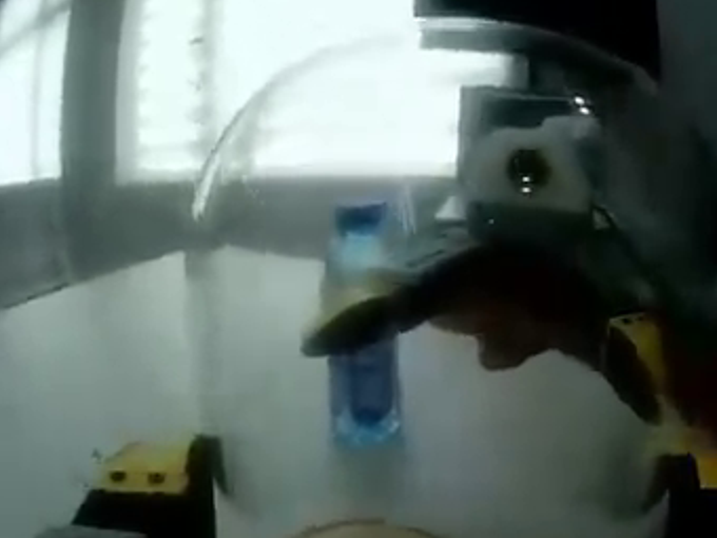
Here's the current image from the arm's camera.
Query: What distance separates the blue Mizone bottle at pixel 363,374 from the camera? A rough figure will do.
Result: around 15 inches
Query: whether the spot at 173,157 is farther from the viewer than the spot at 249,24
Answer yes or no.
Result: yes
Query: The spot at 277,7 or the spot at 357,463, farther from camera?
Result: the spot at 277,7
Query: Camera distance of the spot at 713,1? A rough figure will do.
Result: around 31 inches
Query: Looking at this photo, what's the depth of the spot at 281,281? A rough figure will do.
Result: around 36 inches
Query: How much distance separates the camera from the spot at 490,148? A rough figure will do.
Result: around 9 inches
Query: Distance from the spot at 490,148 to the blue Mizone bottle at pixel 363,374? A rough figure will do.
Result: around 8 inches
